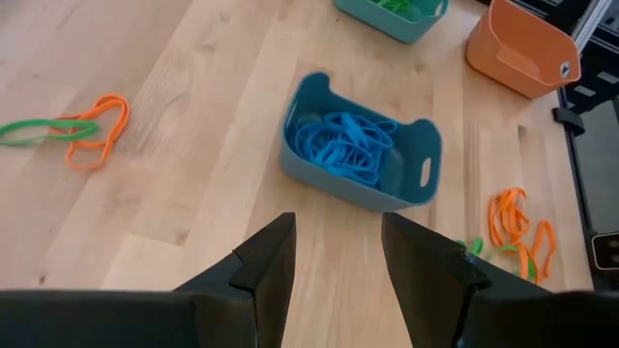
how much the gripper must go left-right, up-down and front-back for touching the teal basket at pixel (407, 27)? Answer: 0.117 metres to the right, 0.102 metres up, 0.368 metres forward
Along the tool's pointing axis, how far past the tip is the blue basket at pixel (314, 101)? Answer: 0.243 metres
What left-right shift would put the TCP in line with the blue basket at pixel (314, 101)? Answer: 0.008 metres to the left
